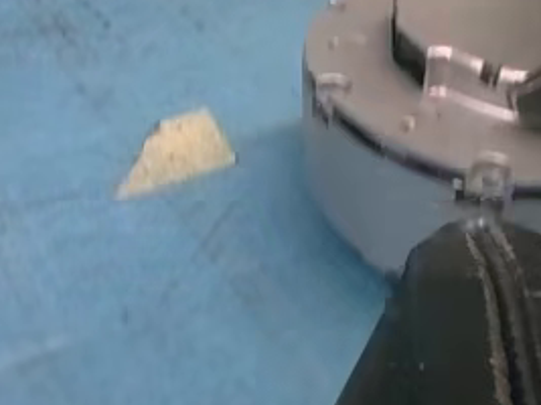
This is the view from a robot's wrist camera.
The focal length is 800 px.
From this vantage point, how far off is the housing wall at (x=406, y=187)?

About 132mm.

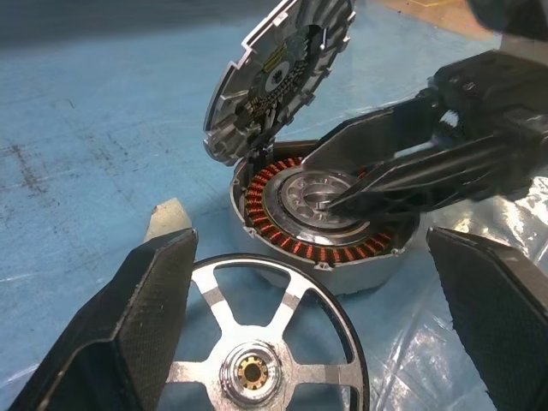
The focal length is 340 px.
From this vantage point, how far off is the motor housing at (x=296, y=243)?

About 151mm.

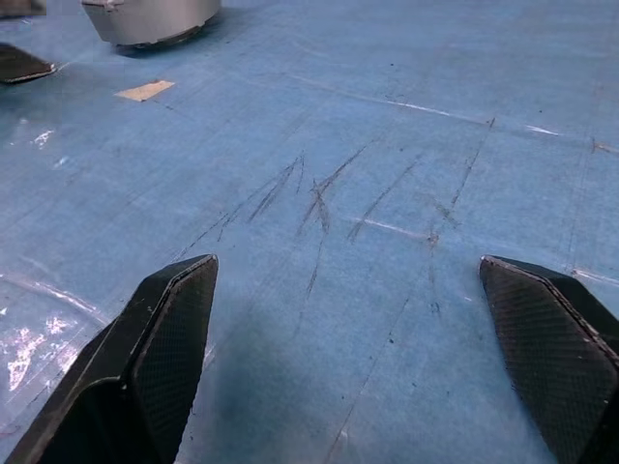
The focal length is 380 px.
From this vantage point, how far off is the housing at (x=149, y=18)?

About 243mm.

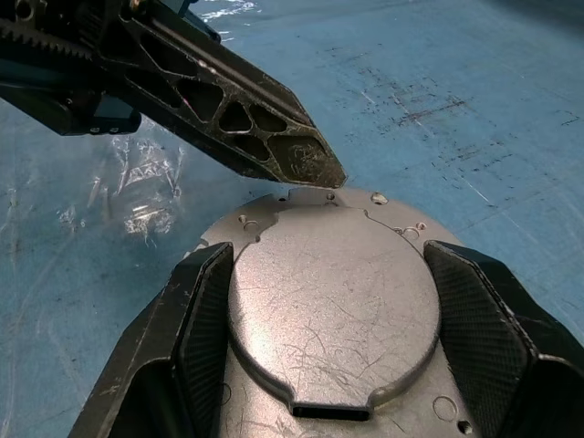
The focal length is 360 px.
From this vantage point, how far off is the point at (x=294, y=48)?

About 280mm.

